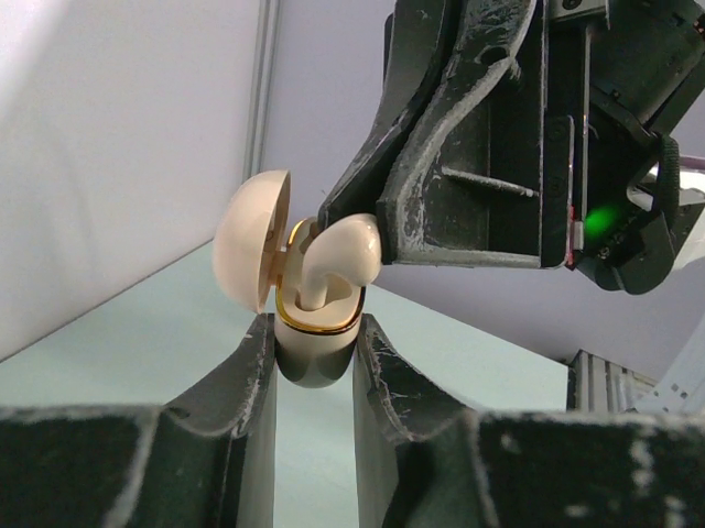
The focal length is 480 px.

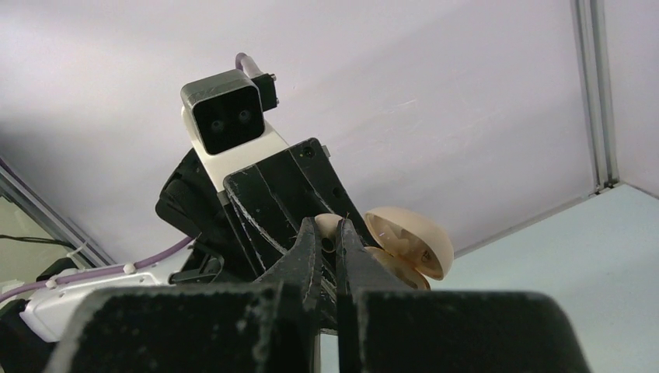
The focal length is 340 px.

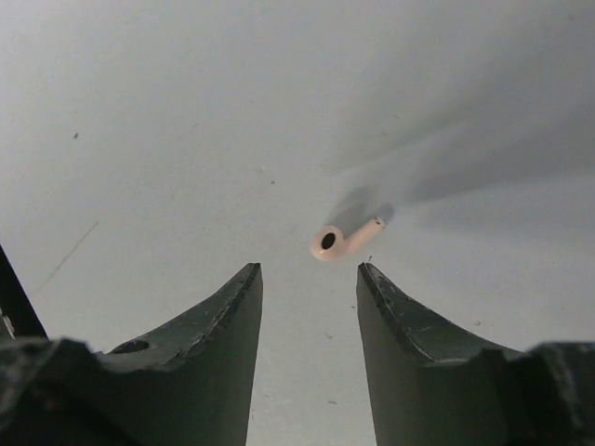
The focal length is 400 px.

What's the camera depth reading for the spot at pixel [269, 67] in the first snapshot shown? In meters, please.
0.891
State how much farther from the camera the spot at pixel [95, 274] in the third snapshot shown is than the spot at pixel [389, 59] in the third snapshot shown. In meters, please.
0.069
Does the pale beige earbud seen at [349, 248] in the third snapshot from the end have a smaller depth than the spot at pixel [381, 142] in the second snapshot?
yes
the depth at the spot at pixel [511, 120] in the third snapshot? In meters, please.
0.144
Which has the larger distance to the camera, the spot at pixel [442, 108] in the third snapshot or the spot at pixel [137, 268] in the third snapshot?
spot at pixel [137, 268] in the third snapshot
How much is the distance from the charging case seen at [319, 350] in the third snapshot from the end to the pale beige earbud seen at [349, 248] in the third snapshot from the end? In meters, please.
0.032
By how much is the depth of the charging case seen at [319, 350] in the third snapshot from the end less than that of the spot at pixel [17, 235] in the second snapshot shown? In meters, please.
0.523
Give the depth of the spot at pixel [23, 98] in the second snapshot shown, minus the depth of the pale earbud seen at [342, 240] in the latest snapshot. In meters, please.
0.386
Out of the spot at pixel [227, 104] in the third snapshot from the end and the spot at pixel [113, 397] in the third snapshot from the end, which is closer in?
spot at pixel [113, 397] in the third snapshot from the end
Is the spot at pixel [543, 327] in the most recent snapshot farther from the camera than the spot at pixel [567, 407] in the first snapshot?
no
